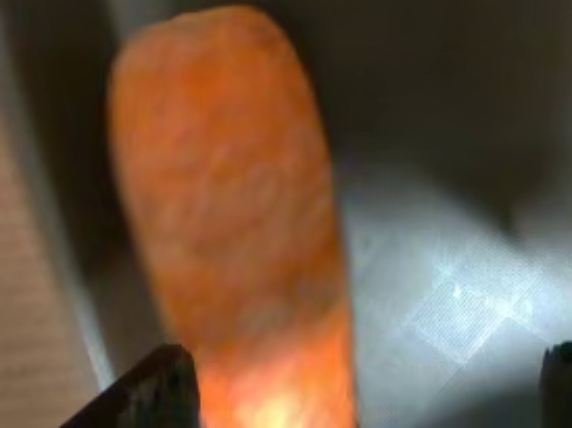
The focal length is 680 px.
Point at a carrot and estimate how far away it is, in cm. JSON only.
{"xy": [224, 172], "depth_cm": 8.7}
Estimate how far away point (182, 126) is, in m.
0.086
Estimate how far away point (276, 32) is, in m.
0.097
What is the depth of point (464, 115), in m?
0.112
